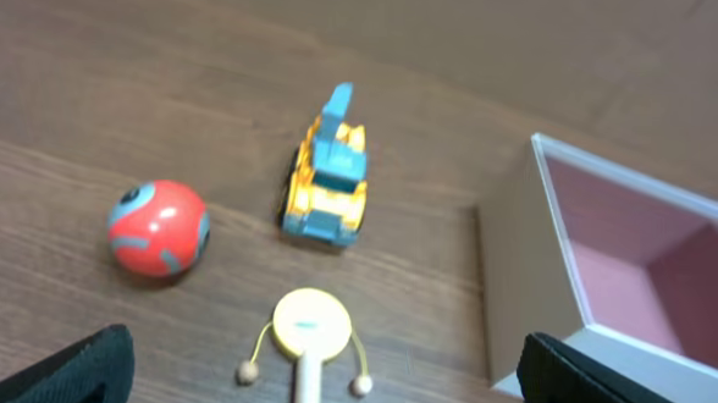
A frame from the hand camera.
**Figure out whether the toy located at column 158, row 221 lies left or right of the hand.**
Left.

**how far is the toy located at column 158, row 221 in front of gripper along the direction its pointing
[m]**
About 0.122 metres.

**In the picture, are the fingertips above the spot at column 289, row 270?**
No.

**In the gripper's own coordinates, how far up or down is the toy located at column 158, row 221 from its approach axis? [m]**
Down 0.032 metres.

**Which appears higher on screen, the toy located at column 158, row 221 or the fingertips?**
The toy located at column 158, row 221.

